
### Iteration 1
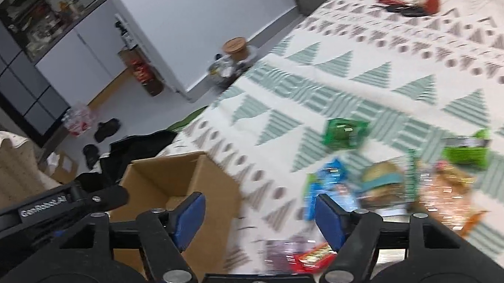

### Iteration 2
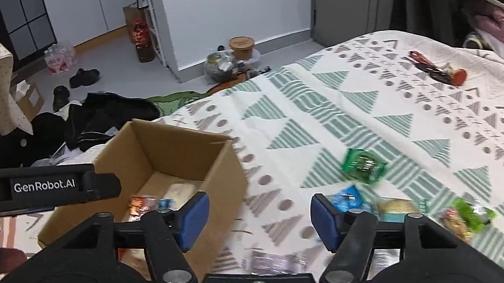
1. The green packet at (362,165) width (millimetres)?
41
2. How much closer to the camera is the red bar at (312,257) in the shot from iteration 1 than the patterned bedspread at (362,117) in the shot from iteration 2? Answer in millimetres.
179
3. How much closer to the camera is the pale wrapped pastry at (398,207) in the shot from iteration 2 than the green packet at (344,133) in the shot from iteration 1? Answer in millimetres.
60
